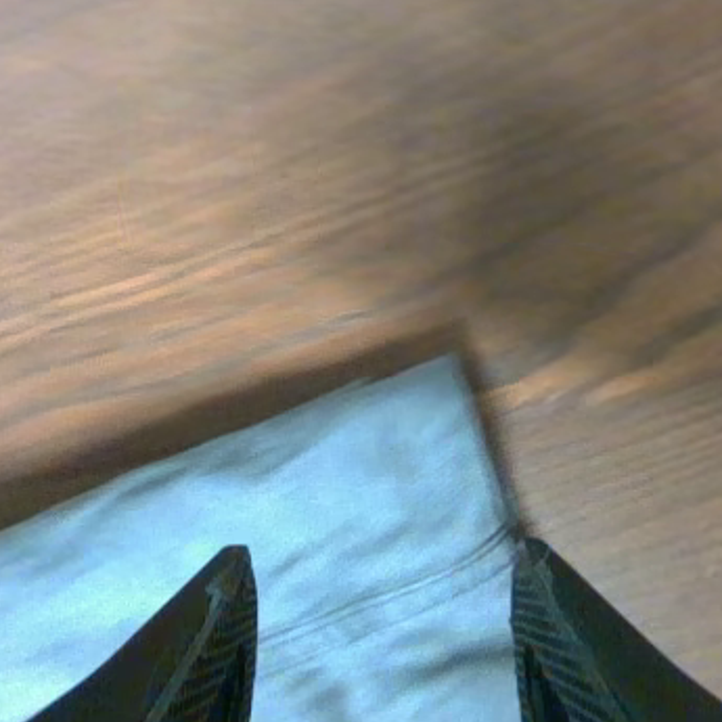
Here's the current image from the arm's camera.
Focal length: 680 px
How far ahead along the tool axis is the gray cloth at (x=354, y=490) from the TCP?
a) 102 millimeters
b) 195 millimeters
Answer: a
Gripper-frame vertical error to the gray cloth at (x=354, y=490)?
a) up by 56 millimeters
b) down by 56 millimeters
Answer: b
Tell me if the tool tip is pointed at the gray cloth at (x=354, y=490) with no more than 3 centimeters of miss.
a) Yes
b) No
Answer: b
